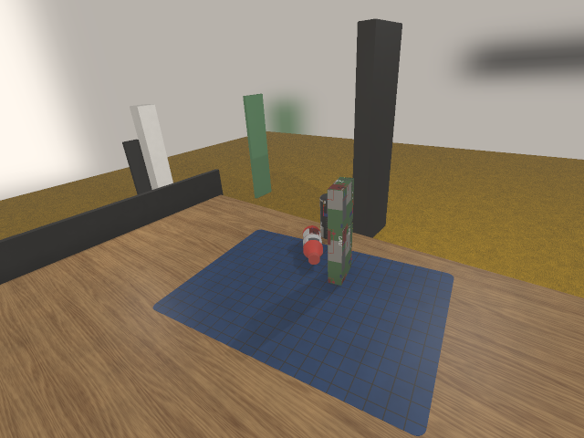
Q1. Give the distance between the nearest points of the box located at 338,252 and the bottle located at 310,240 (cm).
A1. 4

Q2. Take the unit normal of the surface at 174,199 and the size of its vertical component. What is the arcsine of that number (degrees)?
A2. 0

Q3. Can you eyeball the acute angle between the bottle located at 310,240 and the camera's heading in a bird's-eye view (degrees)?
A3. 2

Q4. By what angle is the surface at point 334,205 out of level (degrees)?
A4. 90

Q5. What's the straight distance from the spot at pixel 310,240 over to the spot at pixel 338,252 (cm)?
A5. 15

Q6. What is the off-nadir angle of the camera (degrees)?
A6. 64

